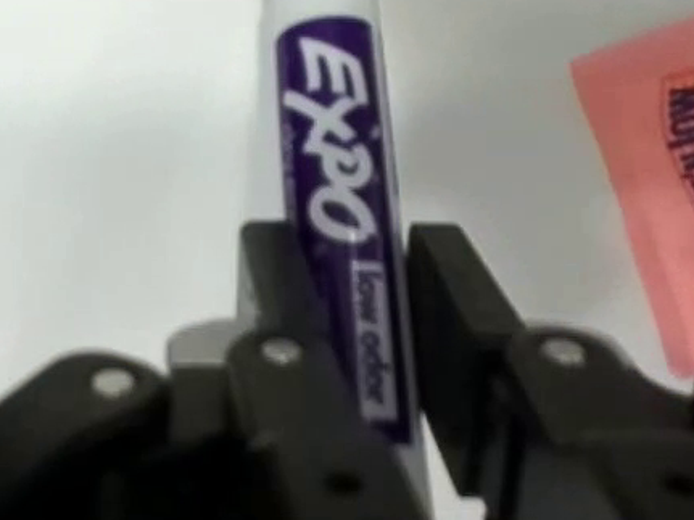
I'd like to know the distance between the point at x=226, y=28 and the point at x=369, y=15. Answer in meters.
That's roughly 0.040 meters.

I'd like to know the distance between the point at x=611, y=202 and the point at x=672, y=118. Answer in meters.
That's roughly 0.018 meters.

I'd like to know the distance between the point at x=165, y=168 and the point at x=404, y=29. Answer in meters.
That's roughly 0.049 meters.

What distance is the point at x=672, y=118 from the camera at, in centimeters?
Roughly 21.3 centimeters from the viewpoint.

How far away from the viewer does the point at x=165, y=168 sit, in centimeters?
Around 20.9 centimeters.

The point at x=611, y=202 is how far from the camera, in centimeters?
It's 22.0 centimeters away.

